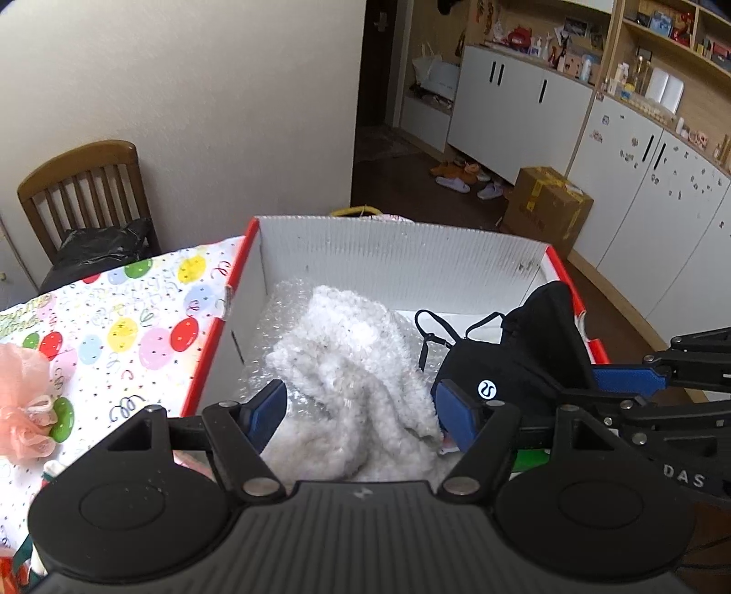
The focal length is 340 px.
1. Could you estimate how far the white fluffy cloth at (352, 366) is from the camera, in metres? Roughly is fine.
Roughly 0.18 m.
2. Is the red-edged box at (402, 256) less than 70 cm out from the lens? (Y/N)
Y.
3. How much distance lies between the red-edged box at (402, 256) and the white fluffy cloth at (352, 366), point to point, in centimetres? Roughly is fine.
I get 15 cm.
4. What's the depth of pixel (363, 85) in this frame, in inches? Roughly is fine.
Depth: 95 in.
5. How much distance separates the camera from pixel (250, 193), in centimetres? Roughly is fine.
Around 108 cm.
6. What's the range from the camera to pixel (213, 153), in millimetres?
The camera is 912 mm from pixel (213, 153).
